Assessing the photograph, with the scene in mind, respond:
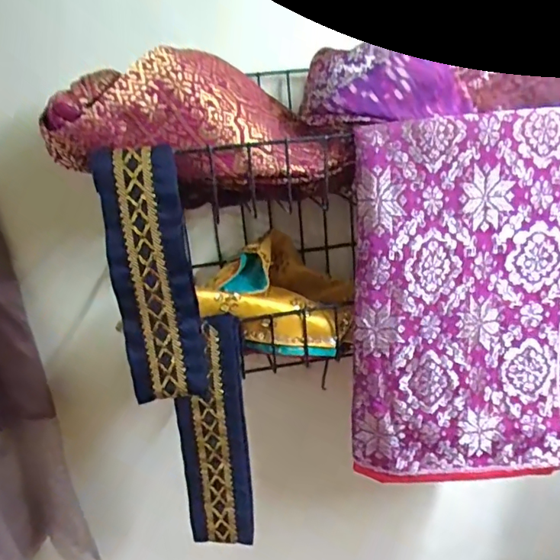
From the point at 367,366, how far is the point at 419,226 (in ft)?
0.378

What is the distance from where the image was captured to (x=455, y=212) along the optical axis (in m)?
0.380

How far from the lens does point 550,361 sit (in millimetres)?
420

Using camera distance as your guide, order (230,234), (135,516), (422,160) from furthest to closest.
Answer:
(135,516), (230,234), (422,160)

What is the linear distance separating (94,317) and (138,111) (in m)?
0.216

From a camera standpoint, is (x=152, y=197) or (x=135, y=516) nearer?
(x=152, y=197)

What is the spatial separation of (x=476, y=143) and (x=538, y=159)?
2.06 inches

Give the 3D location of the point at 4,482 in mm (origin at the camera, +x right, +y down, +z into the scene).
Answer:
(-258, 190, 476)

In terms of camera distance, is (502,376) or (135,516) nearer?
(502,376)

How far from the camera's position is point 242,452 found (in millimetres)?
388

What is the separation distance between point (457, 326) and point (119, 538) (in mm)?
421

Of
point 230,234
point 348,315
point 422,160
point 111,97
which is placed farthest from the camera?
point 230,234

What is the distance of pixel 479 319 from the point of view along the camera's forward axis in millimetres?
403

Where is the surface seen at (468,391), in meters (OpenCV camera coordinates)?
(0.154, 0.091, 0.417)

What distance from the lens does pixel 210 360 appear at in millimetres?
368

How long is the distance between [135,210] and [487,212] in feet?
0.840

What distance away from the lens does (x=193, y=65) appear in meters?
0.356

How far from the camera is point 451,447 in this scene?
42.7 cm

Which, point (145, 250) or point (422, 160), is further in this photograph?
point (422, 160)

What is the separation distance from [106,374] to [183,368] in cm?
17.8

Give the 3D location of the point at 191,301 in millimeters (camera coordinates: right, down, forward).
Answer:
(-61, 15, 347)

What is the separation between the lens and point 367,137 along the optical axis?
1.161 feet

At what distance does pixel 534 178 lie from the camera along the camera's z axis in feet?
1.259
